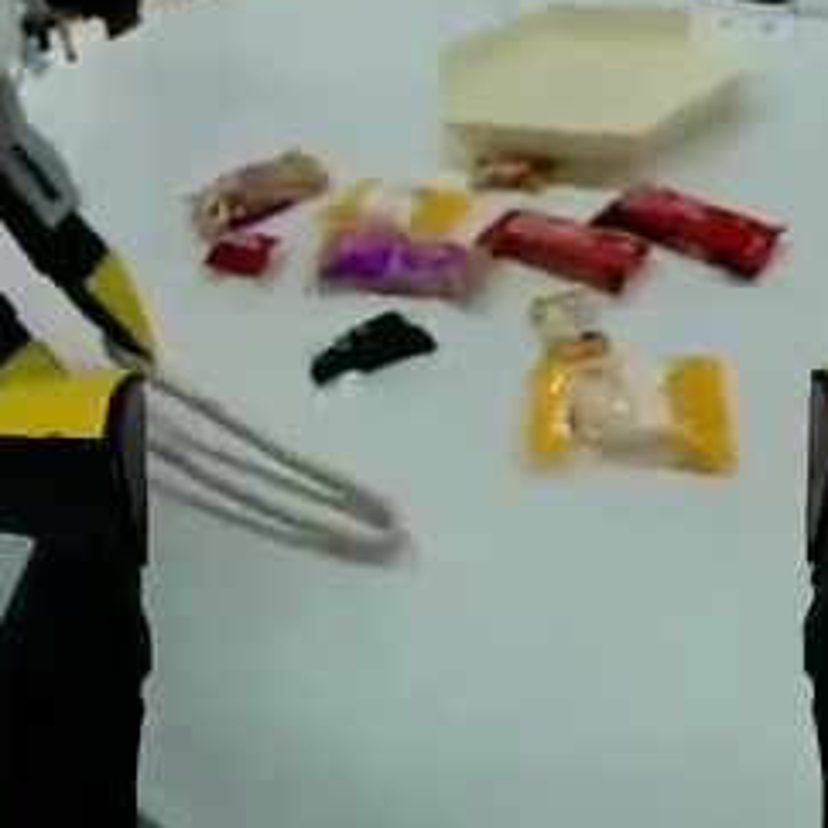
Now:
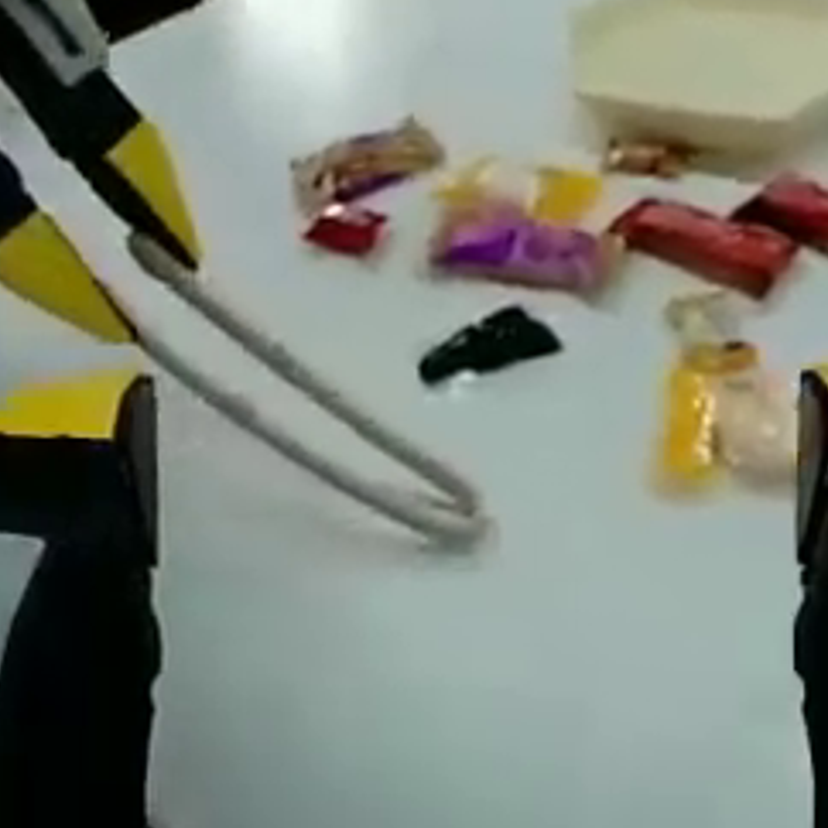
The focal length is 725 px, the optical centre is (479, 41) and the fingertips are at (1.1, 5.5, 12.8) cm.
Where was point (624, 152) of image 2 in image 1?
[492, 169]
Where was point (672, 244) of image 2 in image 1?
[536, 250]
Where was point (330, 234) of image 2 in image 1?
[226, 258]
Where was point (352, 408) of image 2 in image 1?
[276, 445]
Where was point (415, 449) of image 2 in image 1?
[336, 476]
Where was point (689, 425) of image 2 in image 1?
[548, 406]
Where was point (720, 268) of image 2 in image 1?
[580, 269]
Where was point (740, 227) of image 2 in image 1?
[599, 232]
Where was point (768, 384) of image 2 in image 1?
[620, 368]
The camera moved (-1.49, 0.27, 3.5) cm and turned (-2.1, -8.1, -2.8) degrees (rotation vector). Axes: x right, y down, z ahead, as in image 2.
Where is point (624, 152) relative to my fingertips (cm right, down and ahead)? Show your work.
Same point in image 1: (492, 169)
Lens distortion: too large to triangulate
Depth by eye: about 37.3 cm
Right of the camera: about 7.6 cm
Down from the camera: about 5.8 cm
Offset = (right, down, depth) - fingertips = (7.6, 5.8, 37.3) - (1.1, 5.5, 12.8) = (6.5, 0.3, 24.5) cm
Between the fingers? no
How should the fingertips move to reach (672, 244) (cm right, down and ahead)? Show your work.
Same point in image 1: (536, 250)
Lens distortion: too large to triangulate
Depth by eye: about 29.8 cm
Right of the camera: about 8.4 cm
Down from the camera: about 8.8 cm
Offset = (right, down, depth) - fingertips = (8.4, 8.8, 29.8) - (1.1, 5.5, 12.8) = (7.3, 3.3, 17.0) cm
Between the fingers? no
